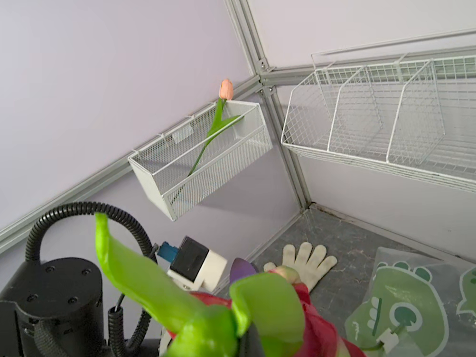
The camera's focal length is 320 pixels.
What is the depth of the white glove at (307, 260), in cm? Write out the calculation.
Real size: about 11.6 cm
Edge pixels: (290, 244), (323, 275)
Apparent size = sqrt((323 - 290)^2 + (275 - 244)^2) = 45 px
Depth = focal length * real size / apparent size = 320 * 11.6 / 45 = 82.5 cm
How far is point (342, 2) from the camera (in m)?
0.57
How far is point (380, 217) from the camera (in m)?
0.77
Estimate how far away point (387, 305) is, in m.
0.50
